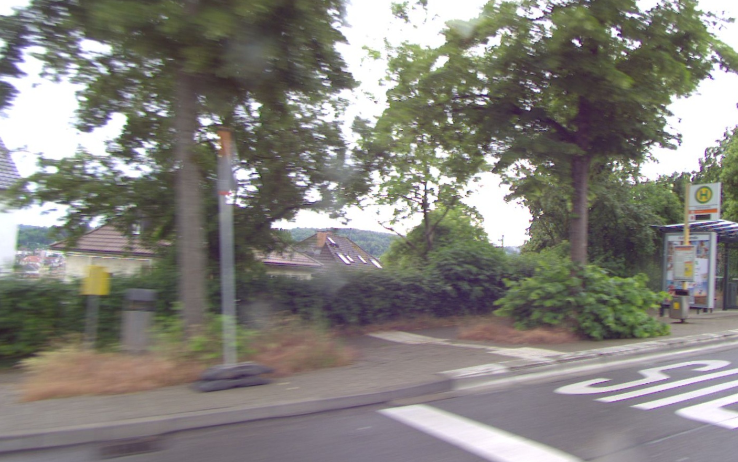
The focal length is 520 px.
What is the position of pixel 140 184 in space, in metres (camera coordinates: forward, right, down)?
(12.14, -5.13, -1.01)

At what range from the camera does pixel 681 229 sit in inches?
501

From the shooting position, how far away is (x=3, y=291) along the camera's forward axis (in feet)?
30.1

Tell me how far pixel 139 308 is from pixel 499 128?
716 centimetres

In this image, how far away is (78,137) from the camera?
13.5m

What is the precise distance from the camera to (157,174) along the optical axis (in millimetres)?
12455

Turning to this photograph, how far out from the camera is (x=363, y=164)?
11748mm

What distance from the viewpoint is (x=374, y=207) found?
19711mm

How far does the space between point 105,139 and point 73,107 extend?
140 centimetres

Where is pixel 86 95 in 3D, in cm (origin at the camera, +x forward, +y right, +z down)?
(1206, -622, -287)

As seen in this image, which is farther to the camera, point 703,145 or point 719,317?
point 703,145

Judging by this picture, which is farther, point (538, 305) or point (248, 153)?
point (248, 153)

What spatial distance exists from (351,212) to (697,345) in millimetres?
7347

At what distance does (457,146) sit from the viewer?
1332 cm

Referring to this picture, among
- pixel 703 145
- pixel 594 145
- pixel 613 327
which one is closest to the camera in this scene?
pixel 613 327

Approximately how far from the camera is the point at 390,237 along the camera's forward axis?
20069mm

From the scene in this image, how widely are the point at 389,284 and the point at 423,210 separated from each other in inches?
228

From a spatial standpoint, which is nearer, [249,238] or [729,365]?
[729,365]

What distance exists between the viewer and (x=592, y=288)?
1028 centimetres

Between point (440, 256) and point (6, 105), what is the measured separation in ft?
32.6

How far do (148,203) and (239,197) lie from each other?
2537mm

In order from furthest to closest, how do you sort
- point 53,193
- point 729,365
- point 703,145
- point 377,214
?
1. point 703,145
2. point 377,214
3. point 53,193
4. point 729,365

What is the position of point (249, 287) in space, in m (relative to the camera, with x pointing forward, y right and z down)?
(11.16, -2.50, 1.17)
